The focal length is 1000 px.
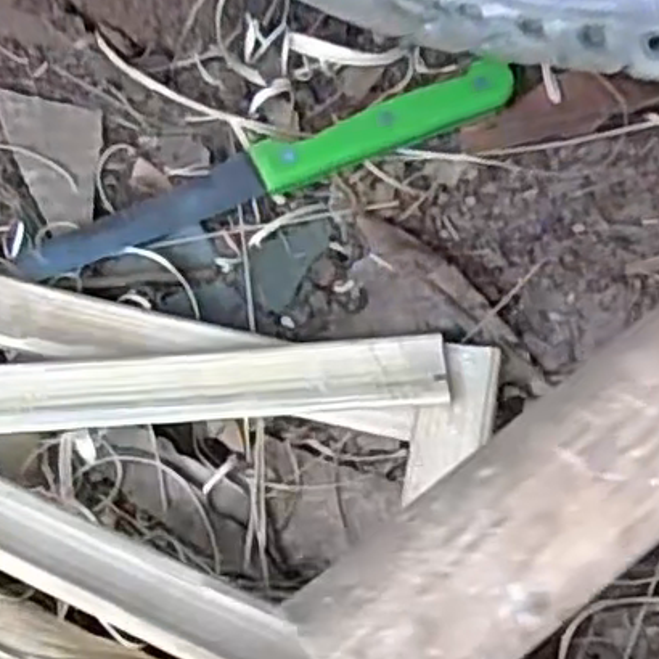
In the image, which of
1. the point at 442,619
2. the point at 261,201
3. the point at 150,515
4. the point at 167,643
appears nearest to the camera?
the point at 442,619

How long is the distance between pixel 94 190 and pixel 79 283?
45mm

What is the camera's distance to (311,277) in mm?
414

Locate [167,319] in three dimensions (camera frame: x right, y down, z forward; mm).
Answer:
(-64, -4, 395)

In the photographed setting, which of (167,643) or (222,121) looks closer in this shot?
(167,643)

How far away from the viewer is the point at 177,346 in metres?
0.392

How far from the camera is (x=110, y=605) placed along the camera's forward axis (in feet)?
1.084

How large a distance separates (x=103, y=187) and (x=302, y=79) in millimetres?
101

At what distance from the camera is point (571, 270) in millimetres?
420

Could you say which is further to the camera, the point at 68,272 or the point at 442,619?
the point at 68,272

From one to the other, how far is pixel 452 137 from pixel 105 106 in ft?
0.503

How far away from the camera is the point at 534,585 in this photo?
227mm

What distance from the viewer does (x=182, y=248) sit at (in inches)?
16.48

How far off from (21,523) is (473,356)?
179 mm

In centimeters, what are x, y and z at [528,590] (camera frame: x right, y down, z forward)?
(4.4, 5.8, 22.6)

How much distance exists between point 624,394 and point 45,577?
201 millimetres

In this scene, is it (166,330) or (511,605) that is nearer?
(511,605)

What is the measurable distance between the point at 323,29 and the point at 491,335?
16.1cm

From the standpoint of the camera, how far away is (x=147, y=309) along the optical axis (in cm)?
39.8

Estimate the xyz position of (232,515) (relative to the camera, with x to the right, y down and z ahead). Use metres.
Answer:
(-0.037, 0.070, 0.377)

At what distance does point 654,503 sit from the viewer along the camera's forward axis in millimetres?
235

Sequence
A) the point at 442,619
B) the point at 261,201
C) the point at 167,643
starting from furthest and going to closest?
the point at 261,201 → the point at 167,643 → the point at 442,619

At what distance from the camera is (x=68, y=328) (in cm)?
39.1
